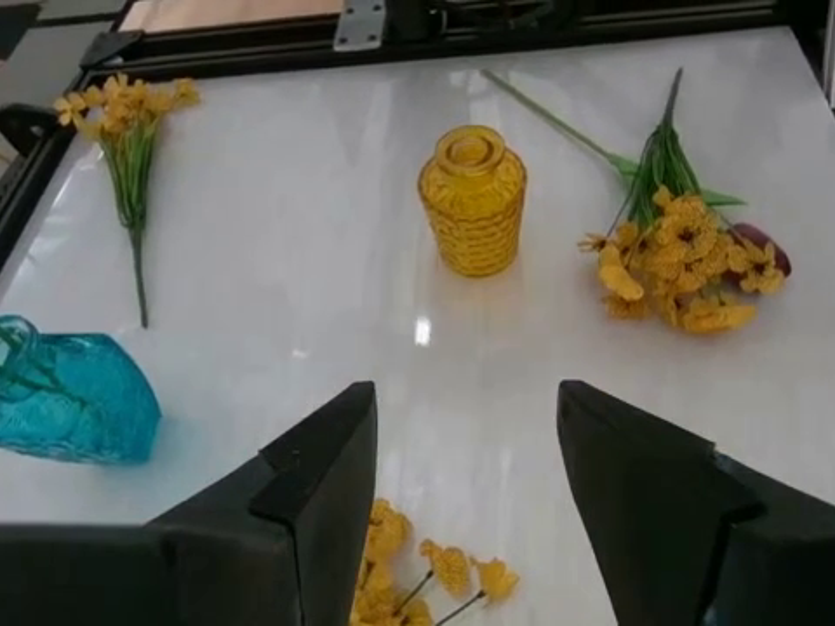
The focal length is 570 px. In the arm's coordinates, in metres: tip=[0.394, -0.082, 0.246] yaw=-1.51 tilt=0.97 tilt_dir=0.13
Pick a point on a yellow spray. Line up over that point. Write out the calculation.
Yellow spray: at (449, 569)
Spot straight below the gripper: (483, 608)
Error right in the picture ≈ -0.017 m
Error up in the picture ≈ 0.017 m
Picture right, in the arm's axes = (cos(yaw), sin(yaw)) = (cos(-1.51), sin(-1.51)) = (0.061, -0.998)
Picture up, in the arm's axes = (-sin(yaw), cos(yaw)) = (0.998, 0.061)
Move = error right · picture right + error up · picture up = -0.017 · (0.061, -0.998) + 0.017 · (0.998, 0.061) = (0.016, 0.018) m
New position = tip + move = (0.394, -0.082) + (0.016, 0.018) = (0.410, -0.064) m
Length of the move = √(0.016² + 0.018²) = 0.024 m
Lined up before the move (within 0.02 m)? 0.024 ≥ 0.02, so no
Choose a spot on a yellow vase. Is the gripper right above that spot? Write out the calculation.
Yellow vase: at (474, 199)
Spot straight below the gripper: (483, 608)
Error right in the picture ≈ 0.011 m
Error up in the picture ≈ 0.220 m
Picture right, in the arm's axes = (cos(yaw), sin(yaw)) = (cos(-1.51), sin(-1.51)) = (0.061, -0.998)
Picture up, in the arm's axes = (-sin(yaw), cos(yaw)) = (0.998, 0.061)
Move = error right · picture right + error up · picture up = 0.011 · (0.061, -0.998) + 0.220 · (0.998, 0.061) = (0.220, 0.002) m
New position = tip + move = (0.394, -0.082) + (0.220, 0.002) = (0.614, -0.080) m
Length of the move = √(0.220² + 0.002²) = 0.220 m
Lined up (within 0.02 m)? 0.220 ≥ 0.02, so no
